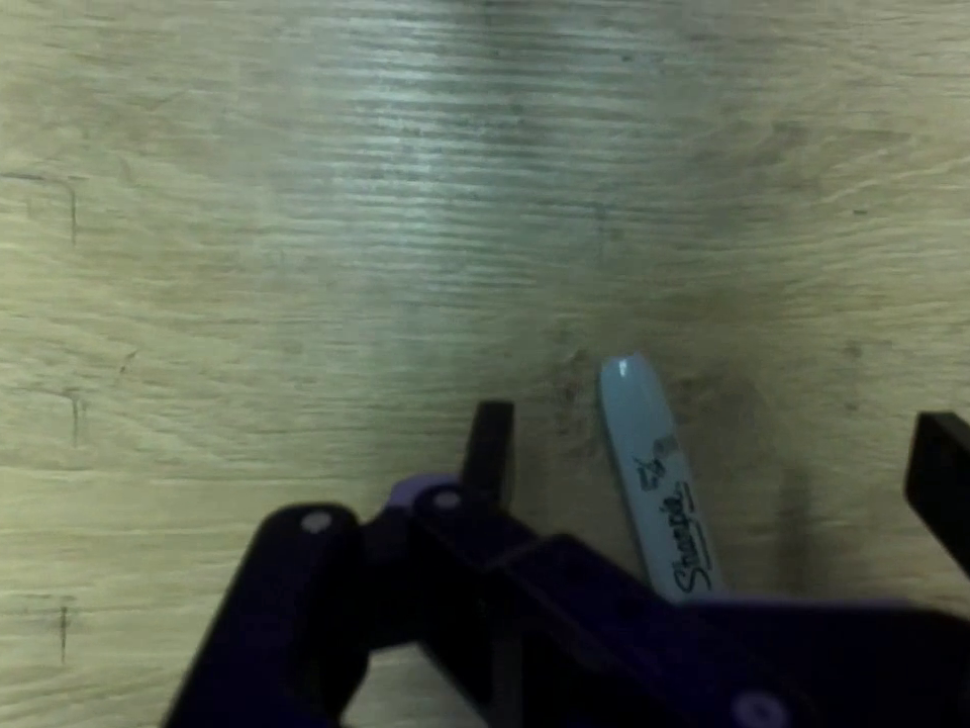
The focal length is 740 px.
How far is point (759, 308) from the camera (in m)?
0.234
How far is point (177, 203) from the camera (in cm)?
21.9
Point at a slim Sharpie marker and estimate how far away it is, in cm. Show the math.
Position in the image: (660, 485)
Edge pixels: (621, 488), (689, 468)
Size in the image = √((689 − 621)² + (488 − 468)²) = 71 px
True size ≈ 2.1 cm
Distance = focal length × true size ÷ size in the image = 740 × 2.1 ÷ 71 = 21.9 cm
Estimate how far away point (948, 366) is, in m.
0.239
